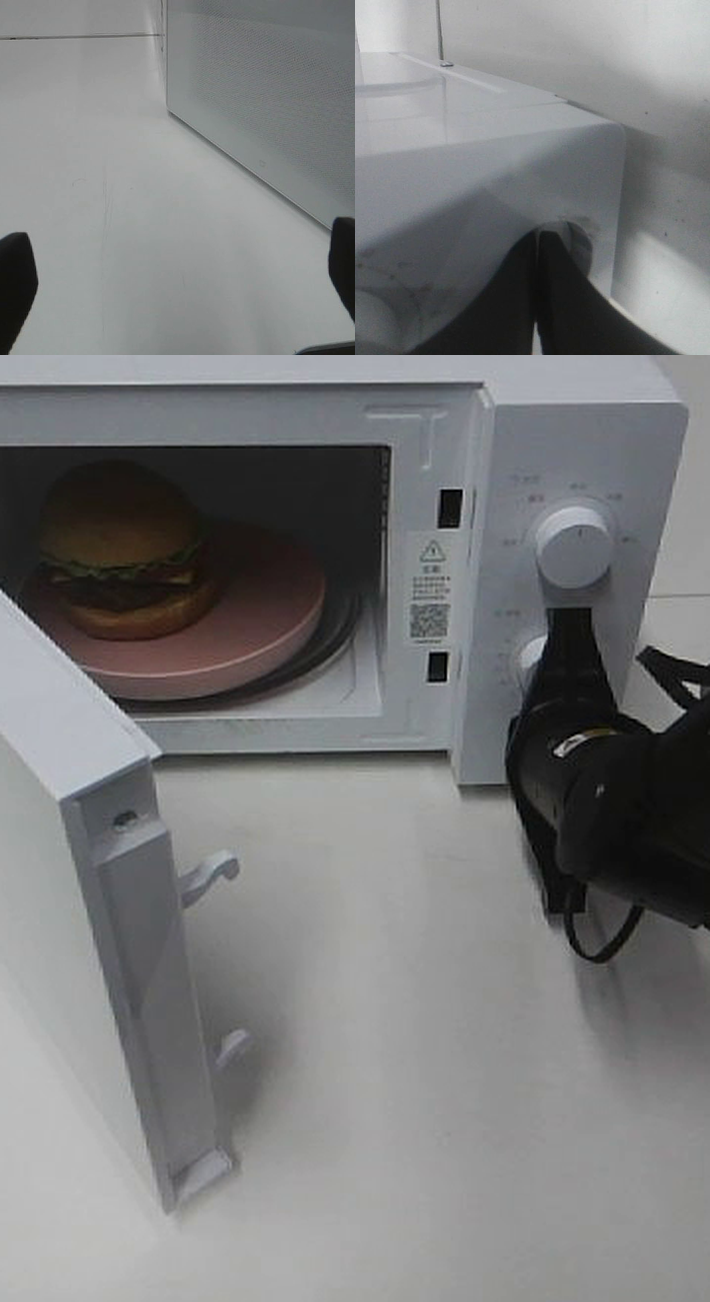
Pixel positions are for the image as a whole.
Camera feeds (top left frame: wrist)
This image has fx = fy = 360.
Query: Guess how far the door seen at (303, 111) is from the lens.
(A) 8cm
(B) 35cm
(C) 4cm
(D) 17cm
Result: (B) 35cm
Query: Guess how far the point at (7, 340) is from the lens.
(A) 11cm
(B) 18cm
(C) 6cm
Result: (A) 11cm
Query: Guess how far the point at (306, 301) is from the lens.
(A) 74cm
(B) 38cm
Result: (B) 38cm
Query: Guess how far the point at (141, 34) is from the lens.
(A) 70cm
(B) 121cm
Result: (A) 70cm
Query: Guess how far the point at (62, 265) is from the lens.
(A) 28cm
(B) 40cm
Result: (B) 40cm
